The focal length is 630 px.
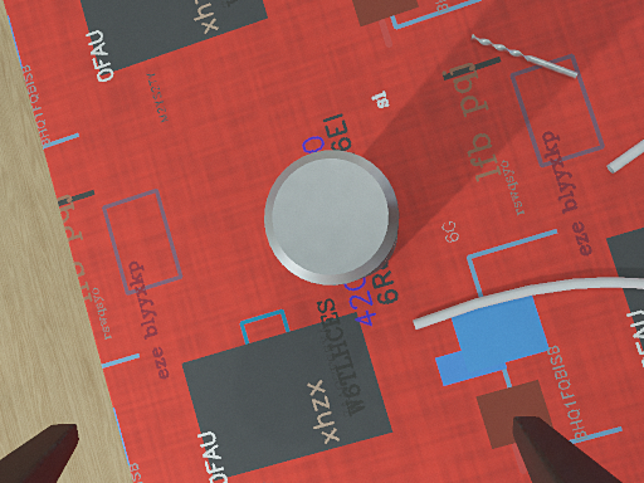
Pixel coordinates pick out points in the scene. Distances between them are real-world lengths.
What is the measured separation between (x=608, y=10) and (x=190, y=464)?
0.36 metres

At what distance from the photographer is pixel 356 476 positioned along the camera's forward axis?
37.0 centimetres

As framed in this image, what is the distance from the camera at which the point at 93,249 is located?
0.39 m

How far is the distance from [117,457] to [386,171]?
41.57 inches

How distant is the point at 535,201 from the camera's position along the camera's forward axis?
14.34 inches

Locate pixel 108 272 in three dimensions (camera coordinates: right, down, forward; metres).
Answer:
(-0.133, 0.019, 0.392)

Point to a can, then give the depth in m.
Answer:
(332, 218), 0.242 m

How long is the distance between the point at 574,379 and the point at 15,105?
124.3 cm

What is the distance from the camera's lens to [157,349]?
1.267 feet

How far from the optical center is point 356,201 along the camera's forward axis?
0.24 meters

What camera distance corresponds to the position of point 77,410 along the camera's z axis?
1.23m

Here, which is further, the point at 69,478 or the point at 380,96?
the point at 69,478

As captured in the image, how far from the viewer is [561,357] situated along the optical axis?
0.36 meters

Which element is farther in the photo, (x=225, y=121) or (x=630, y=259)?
(x=225, y=121)

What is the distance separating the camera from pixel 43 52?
1.321ft

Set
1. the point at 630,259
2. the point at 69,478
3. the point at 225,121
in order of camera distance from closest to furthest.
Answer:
the point at 630,259
the point at 225,121
the point at 69,478

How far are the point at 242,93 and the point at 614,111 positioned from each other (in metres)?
0.22

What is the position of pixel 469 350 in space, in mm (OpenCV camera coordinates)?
(86, 63, 365)
